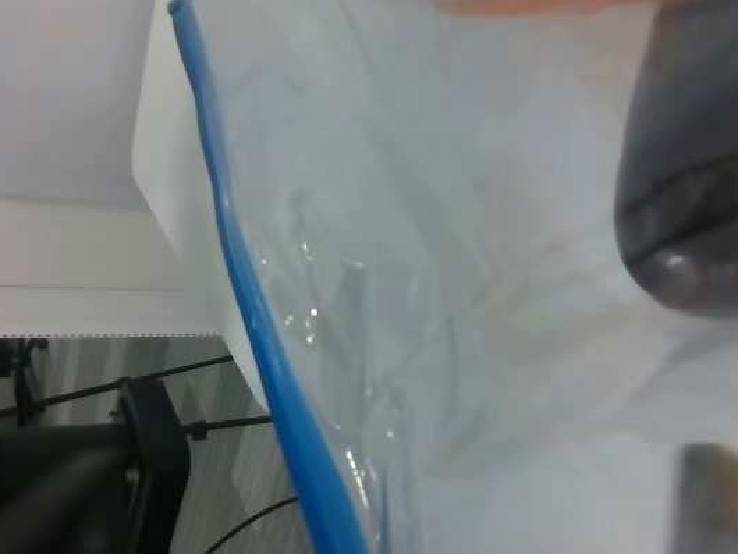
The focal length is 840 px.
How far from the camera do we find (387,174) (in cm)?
39.1

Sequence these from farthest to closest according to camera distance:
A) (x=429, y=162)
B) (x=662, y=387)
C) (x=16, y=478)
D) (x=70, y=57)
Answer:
(x=70, y=57)
(x=16, y=478)
(x=429, y=162)
(x=662, y=387)

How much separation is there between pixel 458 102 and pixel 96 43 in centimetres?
60.9

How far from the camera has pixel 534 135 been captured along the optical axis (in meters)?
0.350

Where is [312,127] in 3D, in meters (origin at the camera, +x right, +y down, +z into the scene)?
(-0.029, -0.076, 0.427)

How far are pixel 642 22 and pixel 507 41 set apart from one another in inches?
2.56

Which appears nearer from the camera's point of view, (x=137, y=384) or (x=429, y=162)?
(x=429, y=162)

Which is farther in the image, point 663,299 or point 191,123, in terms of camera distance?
point 191,123

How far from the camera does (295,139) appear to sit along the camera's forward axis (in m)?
0.433

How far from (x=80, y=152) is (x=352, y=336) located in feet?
2.367

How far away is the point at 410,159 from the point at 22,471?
36.4 centimetres

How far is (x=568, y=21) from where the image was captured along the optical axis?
35.1 centimetres

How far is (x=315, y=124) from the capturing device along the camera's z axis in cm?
42.6

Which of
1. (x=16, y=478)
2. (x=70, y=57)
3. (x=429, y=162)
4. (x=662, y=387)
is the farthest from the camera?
(x=70, y=57)

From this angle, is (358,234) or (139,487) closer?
(358,234)

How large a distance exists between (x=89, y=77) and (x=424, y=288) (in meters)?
0.667

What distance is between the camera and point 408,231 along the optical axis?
374 mm

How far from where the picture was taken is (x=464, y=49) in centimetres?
38.7

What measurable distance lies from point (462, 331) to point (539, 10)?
0.466 feet

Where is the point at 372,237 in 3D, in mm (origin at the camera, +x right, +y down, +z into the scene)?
(2, -18, 382)

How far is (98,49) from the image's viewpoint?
87.8 cm

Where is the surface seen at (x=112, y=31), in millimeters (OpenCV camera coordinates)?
(-261, -250, 867)

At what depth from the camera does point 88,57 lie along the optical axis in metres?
0.884
